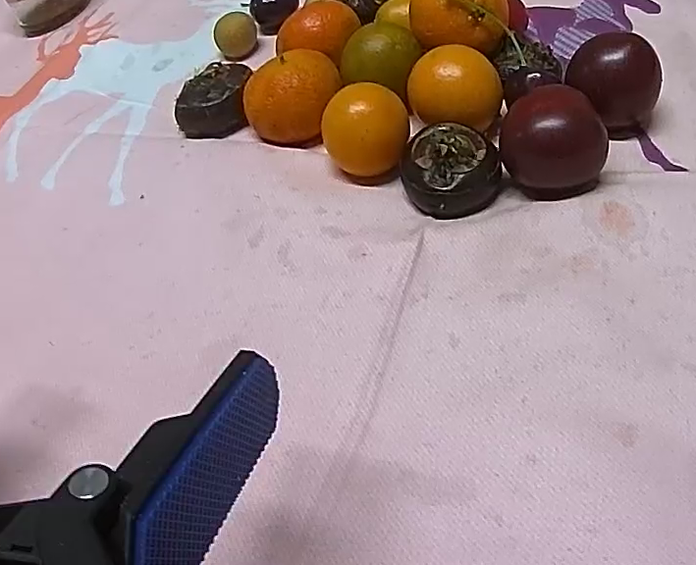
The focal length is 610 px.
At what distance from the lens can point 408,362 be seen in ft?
0.578

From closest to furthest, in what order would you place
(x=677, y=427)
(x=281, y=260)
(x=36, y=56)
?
(x=677, y=427), (x=281, y=260), (x=36, y=56)

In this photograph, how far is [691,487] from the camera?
0.131 m

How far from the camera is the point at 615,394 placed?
0.506ft

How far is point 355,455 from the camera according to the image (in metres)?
0.161

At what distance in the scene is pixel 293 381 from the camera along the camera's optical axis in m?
0.181

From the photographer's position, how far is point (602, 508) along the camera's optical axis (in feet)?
0.442

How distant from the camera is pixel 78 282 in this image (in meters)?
0.228

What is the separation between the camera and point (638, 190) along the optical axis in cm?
20.1

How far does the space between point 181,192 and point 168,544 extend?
0.191 meters

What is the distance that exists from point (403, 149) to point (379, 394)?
0.317 ft

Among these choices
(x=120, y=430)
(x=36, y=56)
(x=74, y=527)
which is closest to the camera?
(x=74, y=527)

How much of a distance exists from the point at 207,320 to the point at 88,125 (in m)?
0.168

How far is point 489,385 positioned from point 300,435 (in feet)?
0.181

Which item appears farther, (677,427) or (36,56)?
(36,56)

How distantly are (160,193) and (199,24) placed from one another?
0.548 feet

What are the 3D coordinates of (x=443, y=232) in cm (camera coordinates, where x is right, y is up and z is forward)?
(3.3, 1.7, 20.7)

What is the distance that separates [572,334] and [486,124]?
3.89 inches

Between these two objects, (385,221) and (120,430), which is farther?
(385,221)

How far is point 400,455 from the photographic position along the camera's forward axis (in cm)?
15.8

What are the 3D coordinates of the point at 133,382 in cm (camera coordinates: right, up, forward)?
(-7.2, -3.4, 19.2)

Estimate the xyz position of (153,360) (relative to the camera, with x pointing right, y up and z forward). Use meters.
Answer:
(-0.066, -0.027, 0.196)

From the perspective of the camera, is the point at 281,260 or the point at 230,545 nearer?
the point at 230,545
